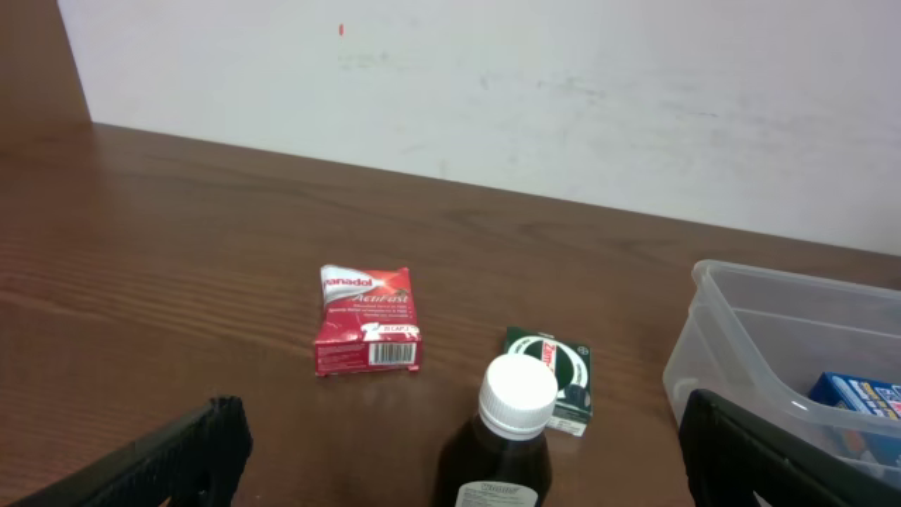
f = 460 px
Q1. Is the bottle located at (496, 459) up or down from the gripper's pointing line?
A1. down

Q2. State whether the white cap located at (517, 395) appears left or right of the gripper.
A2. right

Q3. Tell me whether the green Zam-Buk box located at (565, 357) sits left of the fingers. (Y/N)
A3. N

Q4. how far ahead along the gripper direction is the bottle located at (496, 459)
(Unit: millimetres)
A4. 60 millimetres

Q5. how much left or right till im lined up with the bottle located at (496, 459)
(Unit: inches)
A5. 0.7 inches right

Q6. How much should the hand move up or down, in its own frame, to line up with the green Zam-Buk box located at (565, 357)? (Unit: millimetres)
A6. 132 millimetres down

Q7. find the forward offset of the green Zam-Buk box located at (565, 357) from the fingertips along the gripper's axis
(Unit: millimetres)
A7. 184 millimetres

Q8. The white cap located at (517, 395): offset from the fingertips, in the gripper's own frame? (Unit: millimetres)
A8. 25 millimetres right, 53 millimetres down, 63 millimetres forward

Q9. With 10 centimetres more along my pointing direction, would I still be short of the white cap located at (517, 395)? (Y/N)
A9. N

